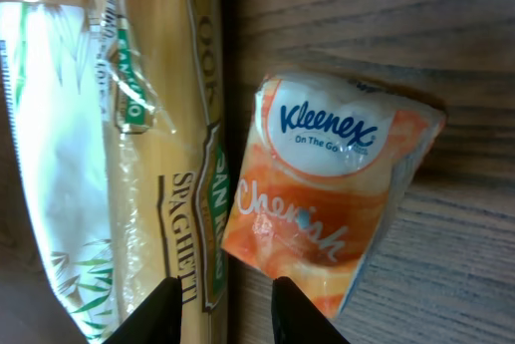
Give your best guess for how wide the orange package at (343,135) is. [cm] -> 5.0
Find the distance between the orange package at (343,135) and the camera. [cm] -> 8.9
